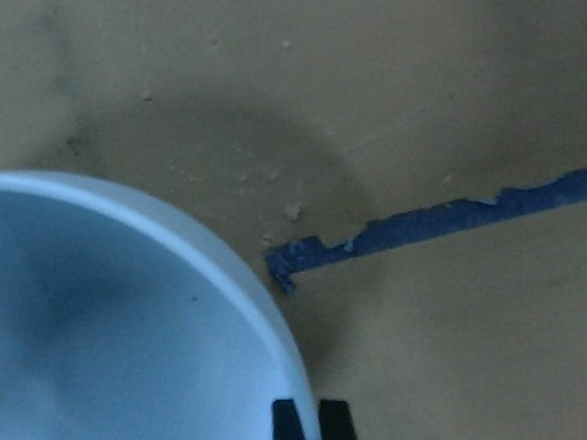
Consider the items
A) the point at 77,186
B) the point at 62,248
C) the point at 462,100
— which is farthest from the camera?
the point at 462,100

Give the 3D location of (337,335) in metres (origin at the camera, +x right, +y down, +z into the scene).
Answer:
(0.014, 0.038, 0.204)

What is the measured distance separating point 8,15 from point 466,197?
15.3 centimetres

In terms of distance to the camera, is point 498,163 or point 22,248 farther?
point 498,163

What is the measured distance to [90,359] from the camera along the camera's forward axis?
18.8cm

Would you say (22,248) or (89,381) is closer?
(22,248)

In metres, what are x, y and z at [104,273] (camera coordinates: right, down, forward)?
(-0.055, 0.016, 0.179)

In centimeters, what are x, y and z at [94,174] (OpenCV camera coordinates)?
(-6.3, -1.4, 19.4)

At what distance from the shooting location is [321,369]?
20.6 cm

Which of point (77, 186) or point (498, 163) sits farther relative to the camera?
point (498, 163)

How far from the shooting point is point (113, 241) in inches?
6.77

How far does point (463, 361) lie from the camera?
20.7 centimetres

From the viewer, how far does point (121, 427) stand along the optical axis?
0.191 m

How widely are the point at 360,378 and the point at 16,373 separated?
10.7 centimetres

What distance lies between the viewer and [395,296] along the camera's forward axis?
0.203 meters

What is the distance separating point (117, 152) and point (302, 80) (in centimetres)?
6.2

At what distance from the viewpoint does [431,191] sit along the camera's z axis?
0.650 feet

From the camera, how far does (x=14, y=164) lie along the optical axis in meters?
0.193

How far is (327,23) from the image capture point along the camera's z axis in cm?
18.9

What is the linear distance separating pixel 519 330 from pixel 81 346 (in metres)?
0.139

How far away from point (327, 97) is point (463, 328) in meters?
0.087

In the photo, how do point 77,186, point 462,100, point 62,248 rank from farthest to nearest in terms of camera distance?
point 462,100
point 62,248
point 77,186
